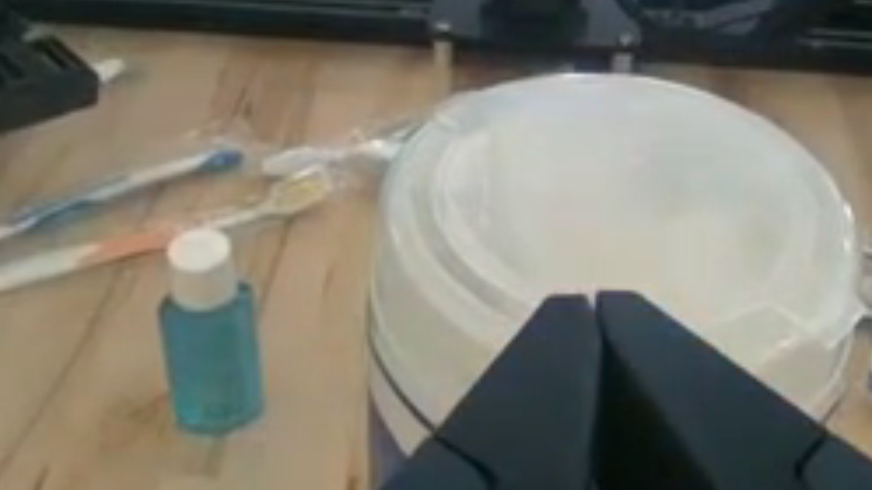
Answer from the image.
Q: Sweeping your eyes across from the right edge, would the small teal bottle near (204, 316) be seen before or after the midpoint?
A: After
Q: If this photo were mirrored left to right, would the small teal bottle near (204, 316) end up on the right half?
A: Yes
